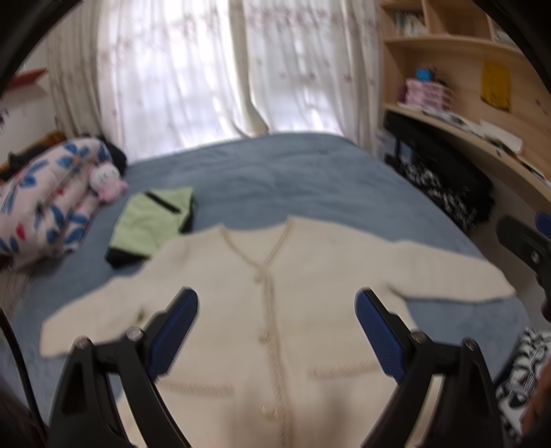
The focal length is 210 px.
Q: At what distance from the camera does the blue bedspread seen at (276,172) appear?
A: 0.800 metres
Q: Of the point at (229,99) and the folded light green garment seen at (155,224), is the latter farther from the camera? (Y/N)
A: N
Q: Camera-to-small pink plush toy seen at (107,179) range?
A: 0.725 metres
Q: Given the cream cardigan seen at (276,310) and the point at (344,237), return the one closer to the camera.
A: The cream cardigan seen at (276,310)
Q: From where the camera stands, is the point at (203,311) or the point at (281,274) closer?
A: The point at (203,311)
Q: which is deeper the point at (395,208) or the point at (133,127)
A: The point at (133,127)
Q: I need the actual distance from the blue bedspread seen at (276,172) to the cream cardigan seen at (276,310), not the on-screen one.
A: 0.576 metres
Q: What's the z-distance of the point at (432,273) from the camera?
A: 0.378 metres
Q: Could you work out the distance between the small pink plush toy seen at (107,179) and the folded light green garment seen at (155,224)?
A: 0.513 metres
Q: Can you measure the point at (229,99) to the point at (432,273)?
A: 1.310 metres
